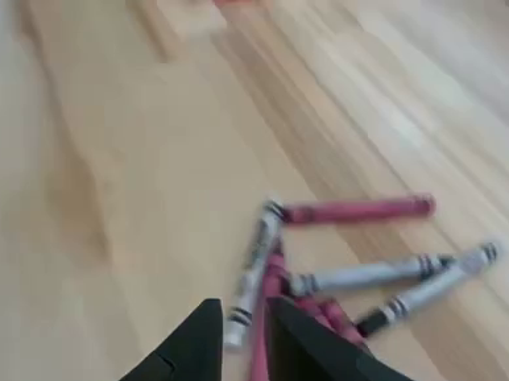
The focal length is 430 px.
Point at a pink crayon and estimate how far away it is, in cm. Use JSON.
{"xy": [339, 211], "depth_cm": 21.6}
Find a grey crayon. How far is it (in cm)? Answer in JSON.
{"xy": [478, 259], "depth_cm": 20.2}
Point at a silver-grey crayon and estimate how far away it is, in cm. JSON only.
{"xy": [346, 278], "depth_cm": 18.7}
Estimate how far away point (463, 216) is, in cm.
22.4
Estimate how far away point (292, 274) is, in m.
0.194
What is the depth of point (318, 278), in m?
0.184
